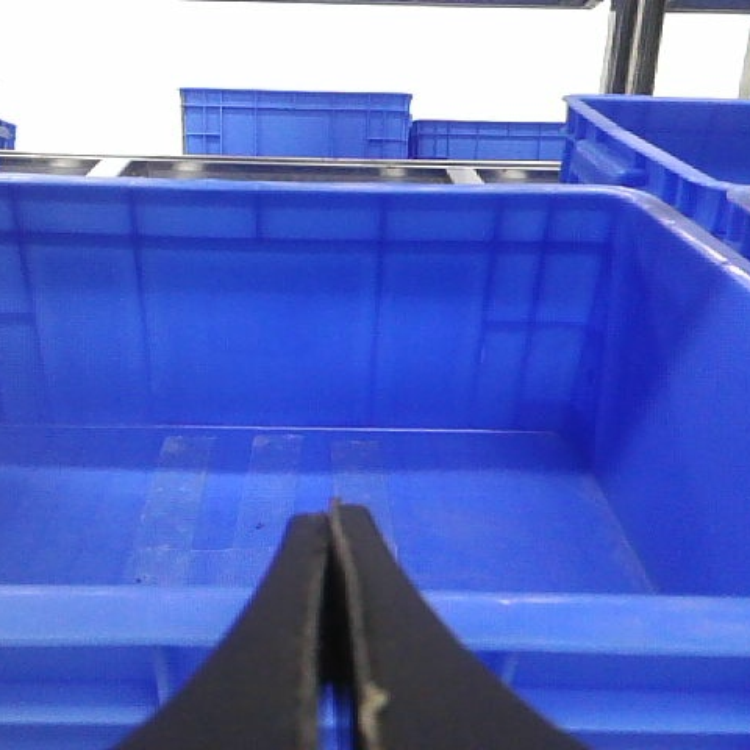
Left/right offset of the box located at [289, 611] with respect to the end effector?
left by 5 mm
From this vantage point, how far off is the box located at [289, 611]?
85 mm
